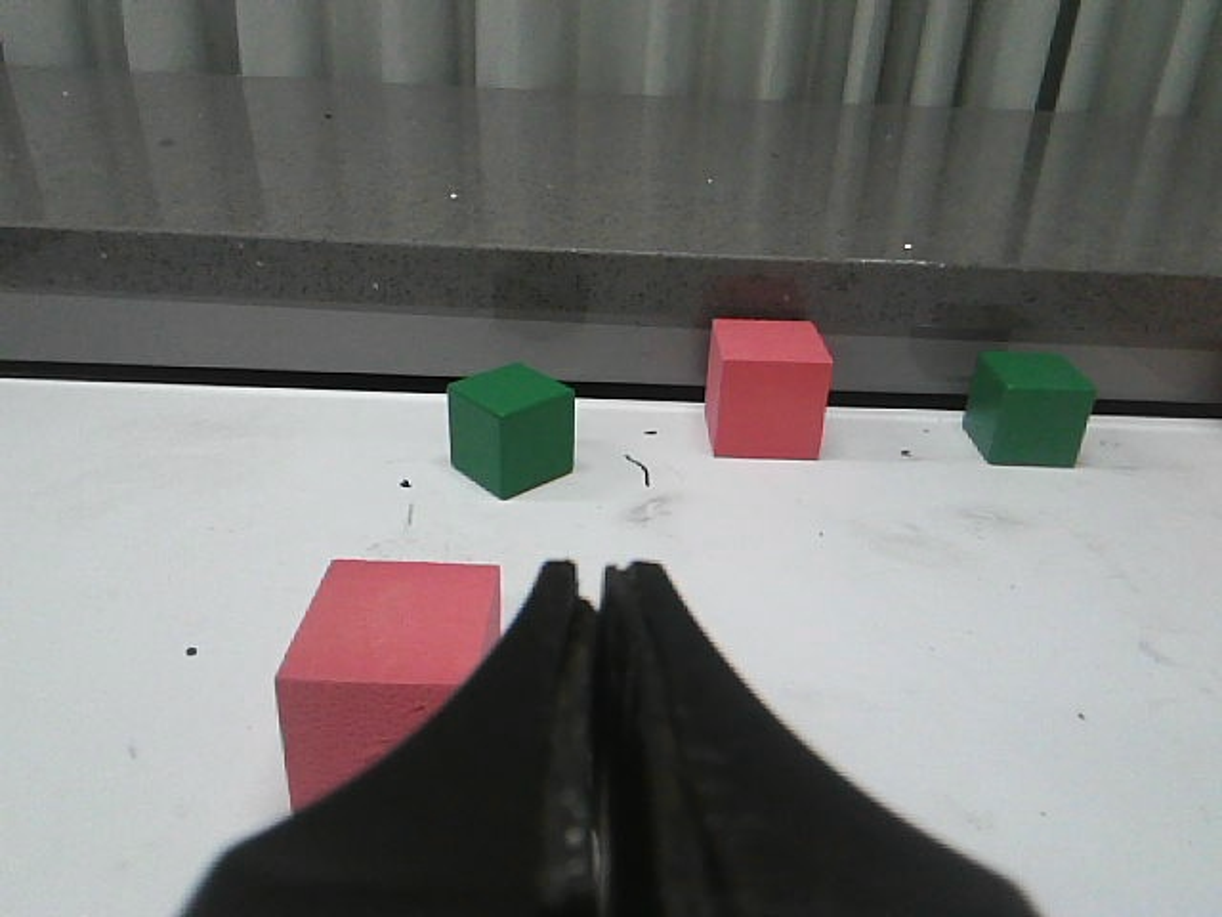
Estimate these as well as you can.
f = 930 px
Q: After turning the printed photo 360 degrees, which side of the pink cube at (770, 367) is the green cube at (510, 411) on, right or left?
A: Left.
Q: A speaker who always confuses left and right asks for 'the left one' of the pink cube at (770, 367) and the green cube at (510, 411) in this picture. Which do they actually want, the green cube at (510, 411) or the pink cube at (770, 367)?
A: The pink cube.
